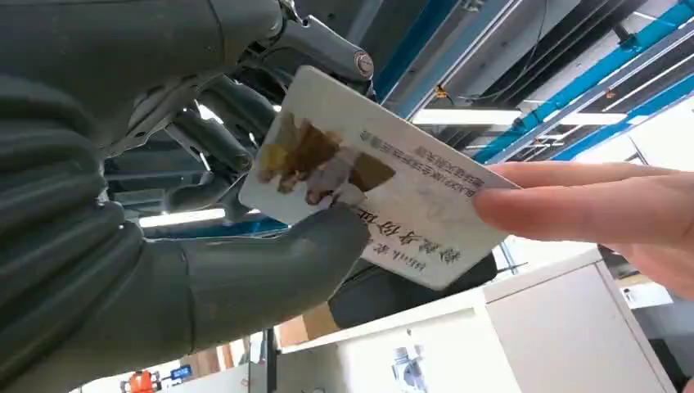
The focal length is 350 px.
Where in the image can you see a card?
(368, 177)

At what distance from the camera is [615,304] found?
0.38 m
